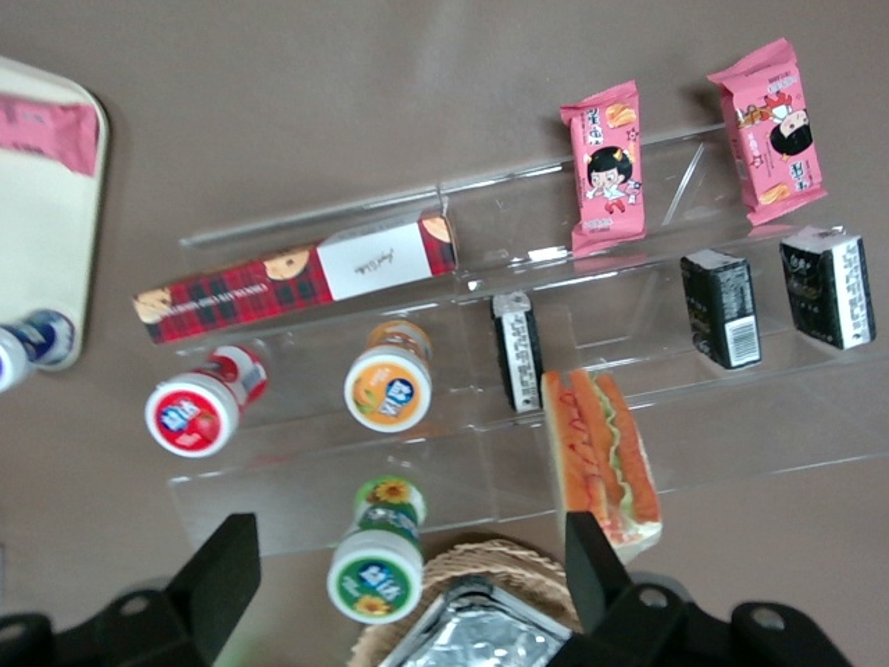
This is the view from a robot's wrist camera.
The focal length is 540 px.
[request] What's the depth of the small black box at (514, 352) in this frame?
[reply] approximately 35.9 centimeters
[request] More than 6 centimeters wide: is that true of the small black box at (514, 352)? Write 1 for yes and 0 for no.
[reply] 0
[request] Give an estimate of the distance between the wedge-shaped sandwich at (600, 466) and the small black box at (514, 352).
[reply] approximately 9.7 centimeters
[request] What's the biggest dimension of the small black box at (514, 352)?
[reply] approximately 8.3 centimeters
